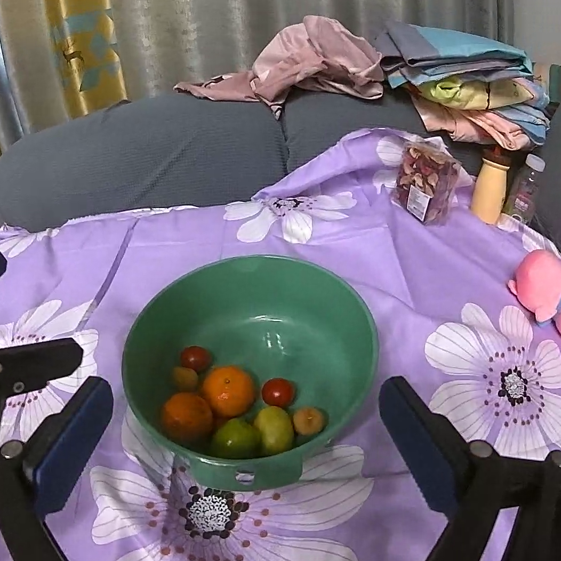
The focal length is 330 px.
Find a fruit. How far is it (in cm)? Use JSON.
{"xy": [228, 387], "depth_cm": 25.8}
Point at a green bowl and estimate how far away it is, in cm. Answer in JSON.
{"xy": [285, 317], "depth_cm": 33.9}
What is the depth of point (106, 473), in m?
0.212
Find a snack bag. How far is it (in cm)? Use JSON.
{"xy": [427, 178], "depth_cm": 44.6}
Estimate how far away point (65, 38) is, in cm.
68.4
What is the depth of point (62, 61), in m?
0.762
